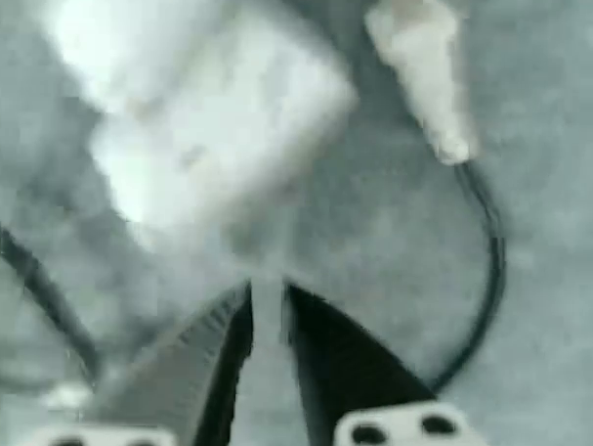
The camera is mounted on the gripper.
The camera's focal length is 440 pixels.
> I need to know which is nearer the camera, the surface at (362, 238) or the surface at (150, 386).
The surface at (150, 386)
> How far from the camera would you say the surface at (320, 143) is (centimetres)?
9.3 cm
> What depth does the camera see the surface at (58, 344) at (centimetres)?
13.8 cm
